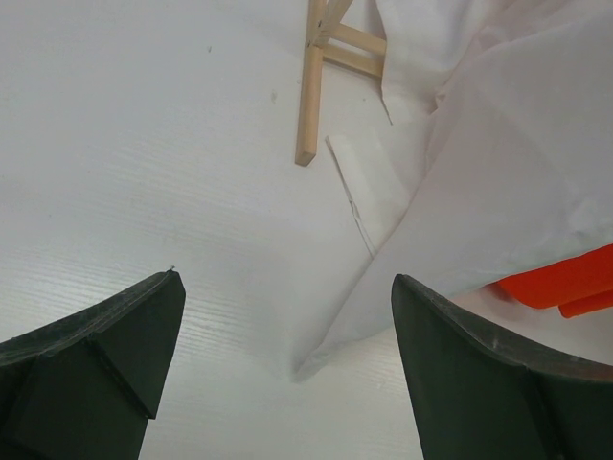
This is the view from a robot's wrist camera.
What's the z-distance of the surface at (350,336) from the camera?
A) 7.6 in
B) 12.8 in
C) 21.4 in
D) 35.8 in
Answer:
B)
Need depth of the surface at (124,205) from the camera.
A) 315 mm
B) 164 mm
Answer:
A)
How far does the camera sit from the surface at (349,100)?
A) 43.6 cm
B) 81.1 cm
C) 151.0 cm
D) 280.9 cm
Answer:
A)
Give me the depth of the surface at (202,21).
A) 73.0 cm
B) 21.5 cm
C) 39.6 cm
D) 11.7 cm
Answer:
C)
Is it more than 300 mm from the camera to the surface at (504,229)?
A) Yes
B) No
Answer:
B)
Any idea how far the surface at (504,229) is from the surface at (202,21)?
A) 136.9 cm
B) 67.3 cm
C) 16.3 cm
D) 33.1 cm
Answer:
D)
